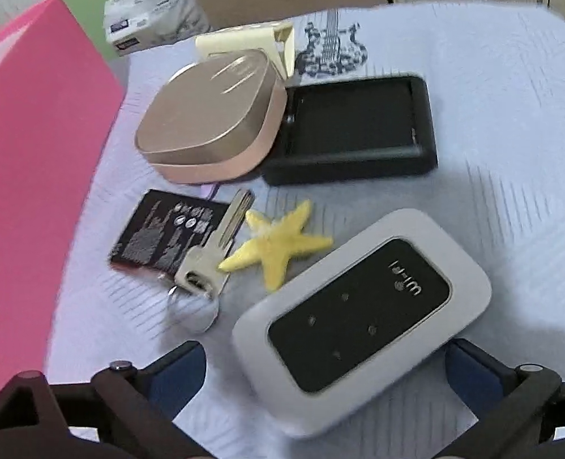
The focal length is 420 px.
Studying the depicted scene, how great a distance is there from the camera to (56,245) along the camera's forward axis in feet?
0.72

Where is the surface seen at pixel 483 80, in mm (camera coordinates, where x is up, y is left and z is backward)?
(85, -109, -206)

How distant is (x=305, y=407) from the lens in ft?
0.43

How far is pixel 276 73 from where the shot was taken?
186 millimetres

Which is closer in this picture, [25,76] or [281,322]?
[281,322]

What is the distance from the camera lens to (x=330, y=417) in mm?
127

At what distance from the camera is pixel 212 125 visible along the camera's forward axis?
0.18m

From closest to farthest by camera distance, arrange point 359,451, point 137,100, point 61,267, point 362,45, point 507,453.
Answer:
point 507,453
point 359,451
point 61,267
point 362,45
point 137,100

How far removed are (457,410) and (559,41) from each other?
23.2 cm

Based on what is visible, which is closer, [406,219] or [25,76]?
[406,219]

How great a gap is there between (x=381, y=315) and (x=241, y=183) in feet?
0.34

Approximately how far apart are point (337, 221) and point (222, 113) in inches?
2.70

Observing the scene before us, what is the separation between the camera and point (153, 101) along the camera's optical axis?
0.21 meters

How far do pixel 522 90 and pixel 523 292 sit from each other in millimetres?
120

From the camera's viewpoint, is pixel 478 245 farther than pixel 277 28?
No

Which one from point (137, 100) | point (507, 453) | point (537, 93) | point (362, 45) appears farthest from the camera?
point (137, 100)

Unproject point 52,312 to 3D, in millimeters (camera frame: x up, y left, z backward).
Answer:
(-44, 128, -207)

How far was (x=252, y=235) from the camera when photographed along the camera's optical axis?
19.0 cm

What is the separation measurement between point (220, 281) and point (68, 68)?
0.18m

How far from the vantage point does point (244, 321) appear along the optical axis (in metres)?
0.16

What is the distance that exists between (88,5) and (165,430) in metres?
1.52

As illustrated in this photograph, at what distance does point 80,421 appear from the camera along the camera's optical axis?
0.274ft

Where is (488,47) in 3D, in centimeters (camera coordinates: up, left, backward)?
(11.3, -12.2, -21.9)
